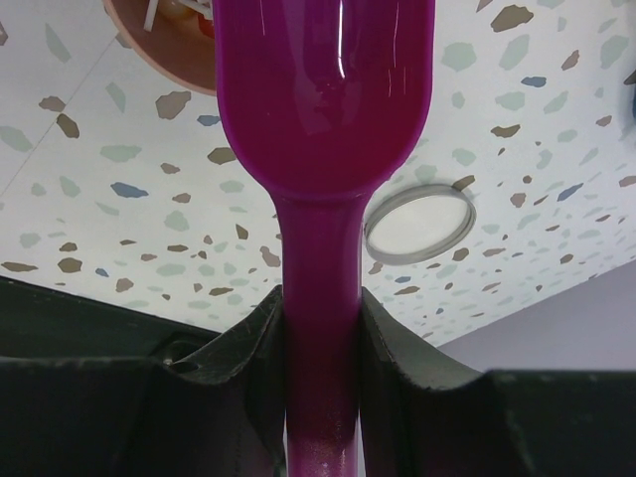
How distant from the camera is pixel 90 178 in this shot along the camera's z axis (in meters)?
0.22

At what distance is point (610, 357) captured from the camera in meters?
0.46

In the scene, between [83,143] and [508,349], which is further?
[508,349]

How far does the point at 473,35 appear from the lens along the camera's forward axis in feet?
0.63

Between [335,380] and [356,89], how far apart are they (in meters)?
0.08

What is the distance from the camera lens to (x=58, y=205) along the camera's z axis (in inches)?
8.95

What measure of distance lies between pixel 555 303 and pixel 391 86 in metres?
0.52

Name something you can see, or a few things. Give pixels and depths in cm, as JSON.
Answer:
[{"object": "purple scoop", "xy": [324, 89], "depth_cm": 9.0}]

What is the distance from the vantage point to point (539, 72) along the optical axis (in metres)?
0.21

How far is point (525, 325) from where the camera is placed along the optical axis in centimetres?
53.0

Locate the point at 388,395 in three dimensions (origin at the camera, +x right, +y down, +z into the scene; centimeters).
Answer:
(1.0, 2.5, 6.4)

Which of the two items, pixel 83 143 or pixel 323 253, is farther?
pixel 83 143

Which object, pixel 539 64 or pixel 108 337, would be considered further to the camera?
pixel 108 337

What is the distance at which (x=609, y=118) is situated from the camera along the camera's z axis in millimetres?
254

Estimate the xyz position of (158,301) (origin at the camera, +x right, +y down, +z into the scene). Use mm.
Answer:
(-141, 48, 328)

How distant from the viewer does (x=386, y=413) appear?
0.07 m

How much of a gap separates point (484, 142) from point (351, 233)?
0.18m

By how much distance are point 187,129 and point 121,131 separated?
1.27 inches
